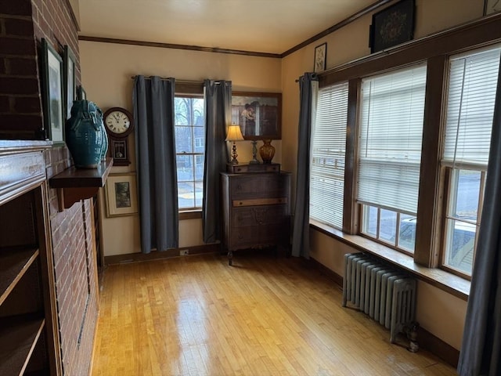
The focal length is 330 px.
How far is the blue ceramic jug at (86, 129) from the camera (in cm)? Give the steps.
Edges: (83, 99), (88, 168)
Physical size ~ 35.8 cm
Size in pixels = sqrt((88 - 83)**2 + (168 - 99)**2) = 69 px
Distance = focal length * physical size / size in pixels = 330 * 35.8 / 69 = 171.2 cm
